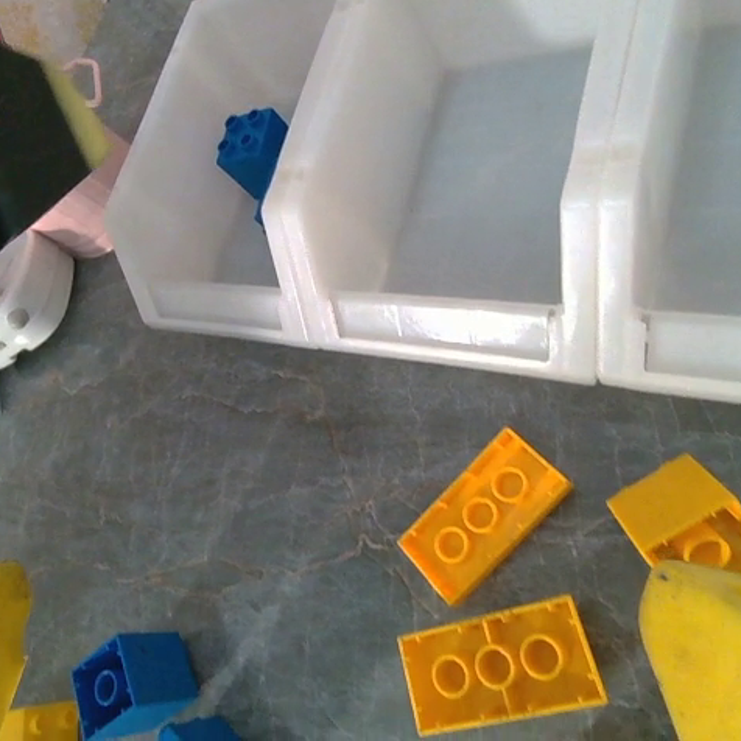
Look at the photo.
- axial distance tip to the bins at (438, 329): 149 mm
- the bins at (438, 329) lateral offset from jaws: right by 40 mm
